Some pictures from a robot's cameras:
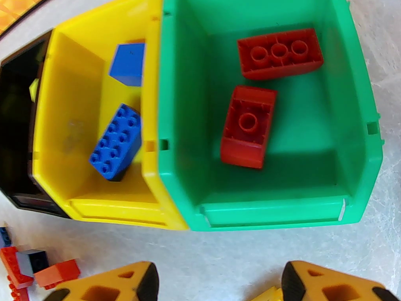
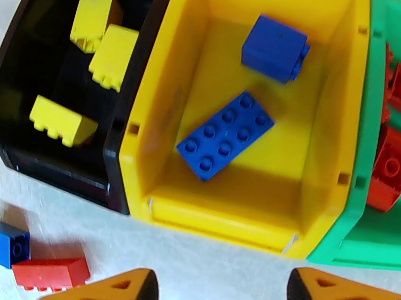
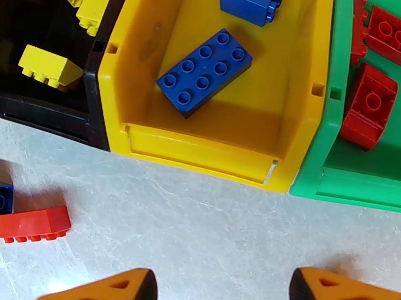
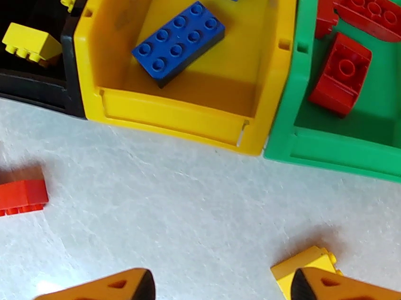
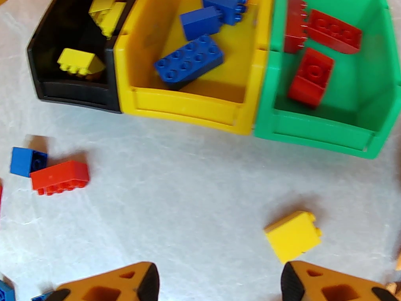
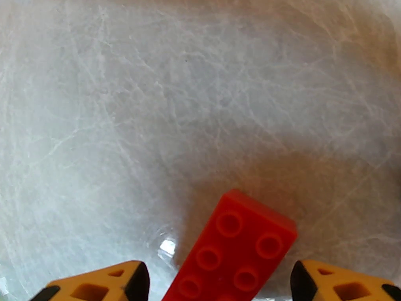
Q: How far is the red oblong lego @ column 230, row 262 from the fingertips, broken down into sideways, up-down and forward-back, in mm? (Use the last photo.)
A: right: 4, up: 2 and forward: 1
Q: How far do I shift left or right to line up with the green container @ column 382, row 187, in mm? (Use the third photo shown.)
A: right: 106
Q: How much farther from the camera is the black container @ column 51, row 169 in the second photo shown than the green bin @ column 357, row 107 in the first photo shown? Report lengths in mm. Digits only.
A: 72
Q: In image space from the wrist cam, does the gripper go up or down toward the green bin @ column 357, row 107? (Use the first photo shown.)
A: up
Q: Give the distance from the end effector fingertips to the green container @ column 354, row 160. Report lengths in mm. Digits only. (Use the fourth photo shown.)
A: 137
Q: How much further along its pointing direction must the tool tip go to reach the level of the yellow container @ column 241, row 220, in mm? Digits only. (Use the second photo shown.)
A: 79
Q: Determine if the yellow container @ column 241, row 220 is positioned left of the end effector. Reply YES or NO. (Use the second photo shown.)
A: NO
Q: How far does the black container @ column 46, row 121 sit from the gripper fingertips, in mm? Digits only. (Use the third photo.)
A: 177
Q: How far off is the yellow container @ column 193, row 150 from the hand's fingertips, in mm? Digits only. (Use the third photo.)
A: 108
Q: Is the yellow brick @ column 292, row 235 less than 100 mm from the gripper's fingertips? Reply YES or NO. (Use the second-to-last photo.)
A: NO
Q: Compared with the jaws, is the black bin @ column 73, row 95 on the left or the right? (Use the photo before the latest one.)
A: left
